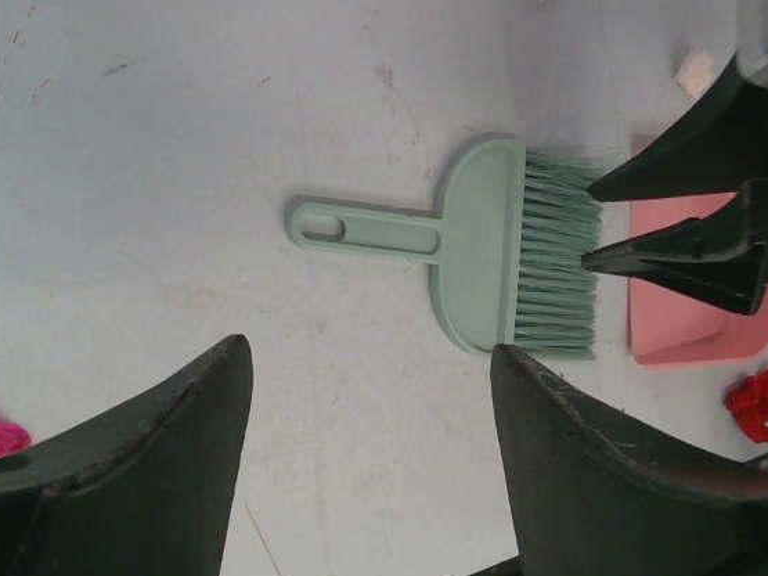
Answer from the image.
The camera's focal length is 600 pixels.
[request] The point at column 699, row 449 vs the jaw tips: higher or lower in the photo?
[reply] Lower.
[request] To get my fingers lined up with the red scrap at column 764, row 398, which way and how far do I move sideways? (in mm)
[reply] Right by 298mm.
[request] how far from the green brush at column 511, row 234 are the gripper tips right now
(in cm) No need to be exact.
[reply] 20cm.
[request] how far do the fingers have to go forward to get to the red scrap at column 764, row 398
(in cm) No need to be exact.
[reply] 14cm.
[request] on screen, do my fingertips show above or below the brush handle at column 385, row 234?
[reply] Below.
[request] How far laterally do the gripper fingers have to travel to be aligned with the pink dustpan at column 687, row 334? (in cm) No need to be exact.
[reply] Right by 22cm.
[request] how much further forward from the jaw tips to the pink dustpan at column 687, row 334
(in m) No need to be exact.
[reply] 0.16m.
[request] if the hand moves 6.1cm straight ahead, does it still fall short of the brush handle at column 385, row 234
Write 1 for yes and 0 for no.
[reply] 1
